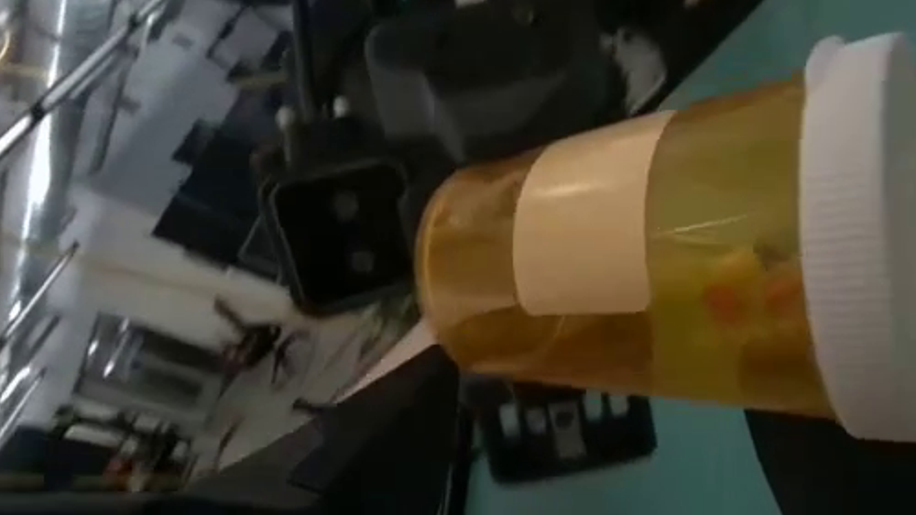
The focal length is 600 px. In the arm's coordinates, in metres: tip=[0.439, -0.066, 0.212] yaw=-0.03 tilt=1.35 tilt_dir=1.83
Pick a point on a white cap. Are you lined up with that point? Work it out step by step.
White cap: at (869, 169)
Spot straight below the gripper: (602, 372)
Error right in the image ~ 0.057 m
Error up in the image ~ -0.018 m (measured parallel to the ground, though from here the point appears above the landing spot)
Image right, in the arm's axes = (cos(yaw), sin(yaw)) = (cos(-0.03), sin(-0.03)) = (1.000, -0.030)
Image up, in the arm's axes = (-sin(yaw), cos(yaw)) = (0.030, 1.000)
Move = error right * image right + error up * image up = 0.057 * (1.000, -0.030) + (-0.018) * (0.030, 1.000) = (0.056, -0.020) m
Goal = tip + move = (0.439, -0.066) + (0.056, -0.020) = (0.495, -0.086) m
Distance to move = sqrt(0.056**2 + (-0.020)**2) = 0.059 m
Lined up (within 0.02 m)? 0.059 >= 0.02, so no
